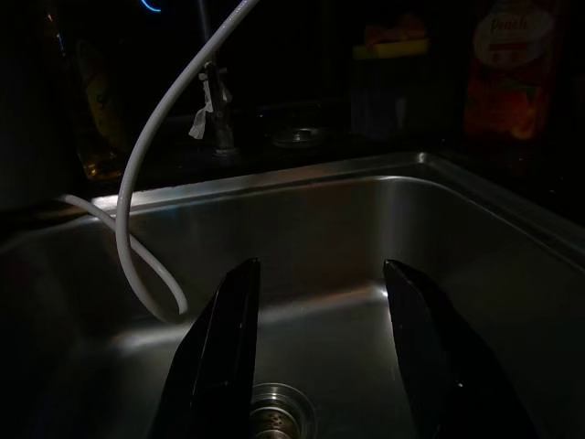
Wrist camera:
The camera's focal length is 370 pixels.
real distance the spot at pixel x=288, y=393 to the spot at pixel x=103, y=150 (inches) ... 14
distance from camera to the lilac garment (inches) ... Not in view.
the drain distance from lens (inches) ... 16
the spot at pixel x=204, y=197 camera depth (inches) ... 18
